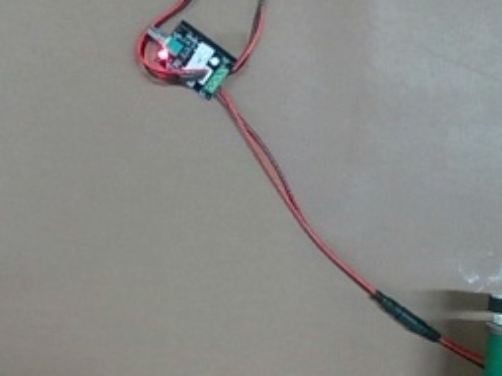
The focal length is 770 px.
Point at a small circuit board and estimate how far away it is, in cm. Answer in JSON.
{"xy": [194, 54], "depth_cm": 54.3}
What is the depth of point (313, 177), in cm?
56.6
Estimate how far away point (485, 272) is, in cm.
57.6
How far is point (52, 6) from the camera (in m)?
0.549
